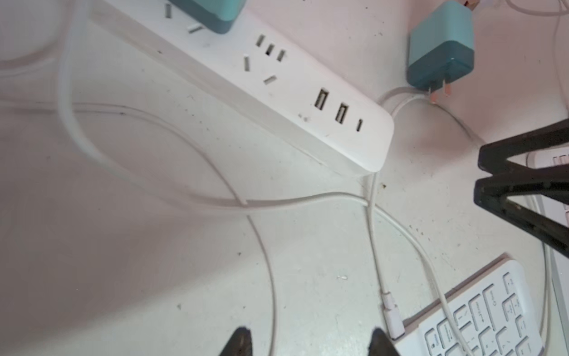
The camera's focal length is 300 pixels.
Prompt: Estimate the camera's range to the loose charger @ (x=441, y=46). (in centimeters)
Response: Estimated at 19.6 centimeters.

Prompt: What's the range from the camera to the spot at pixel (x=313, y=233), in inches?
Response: That's 7.1 inches.

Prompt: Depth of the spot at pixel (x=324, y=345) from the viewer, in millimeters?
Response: Depth: 173 millimeters.

